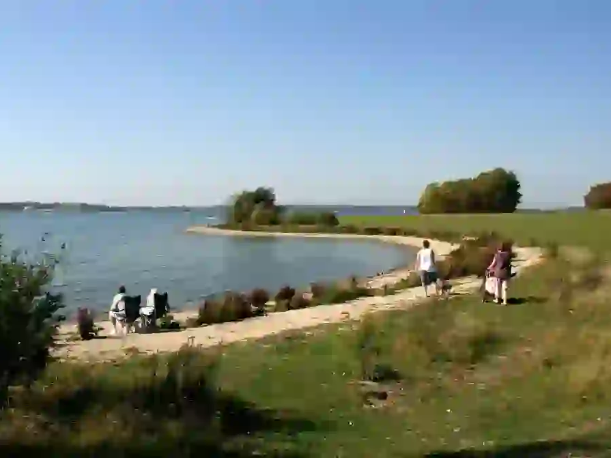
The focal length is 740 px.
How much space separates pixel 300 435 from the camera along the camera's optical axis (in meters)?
7.63

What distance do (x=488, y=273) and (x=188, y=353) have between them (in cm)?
1210

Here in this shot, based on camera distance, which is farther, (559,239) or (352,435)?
(559,239)

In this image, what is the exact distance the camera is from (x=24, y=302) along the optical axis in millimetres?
7977

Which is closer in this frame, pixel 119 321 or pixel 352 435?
pixel 352 435

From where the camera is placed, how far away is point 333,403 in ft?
30.4

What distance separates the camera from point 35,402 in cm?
824

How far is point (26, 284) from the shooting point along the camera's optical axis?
802 cm

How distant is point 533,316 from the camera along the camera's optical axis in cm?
1606

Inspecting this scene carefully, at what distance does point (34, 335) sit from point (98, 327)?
1231cm

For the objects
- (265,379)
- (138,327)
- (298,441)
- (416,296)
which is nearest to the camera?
(298,441)

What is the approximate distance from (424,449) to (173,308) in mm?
22134

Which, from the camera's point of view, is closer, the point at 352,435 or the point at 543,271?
the point at 352,435

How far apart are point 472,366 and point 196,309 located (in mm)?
16997

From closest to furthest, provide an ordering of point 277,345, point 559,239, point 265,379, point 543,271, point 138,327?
point 265,379
point 277,345
point 138,327
point 543,271
point 559,239

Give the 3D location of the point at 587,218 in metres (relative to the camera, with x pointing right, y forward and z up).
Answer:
(30.41, 80.86, 1.18)

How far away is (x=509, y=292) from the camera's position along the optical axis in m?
21.2

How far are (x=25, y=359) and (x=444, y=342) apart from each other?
7.10m

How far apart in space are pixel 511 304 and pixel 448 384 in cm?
844

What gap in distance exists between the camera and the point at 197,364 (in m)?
8.93

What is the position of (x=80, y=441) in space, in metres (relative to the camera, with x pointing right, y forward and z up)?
(-1.95, 6.37, -1.85)

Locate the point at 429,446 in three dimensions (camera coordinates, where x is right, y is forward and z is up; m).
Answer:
(1.18, 7.08, -2.06)

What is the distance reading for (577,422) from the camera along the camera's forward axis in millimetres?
7797
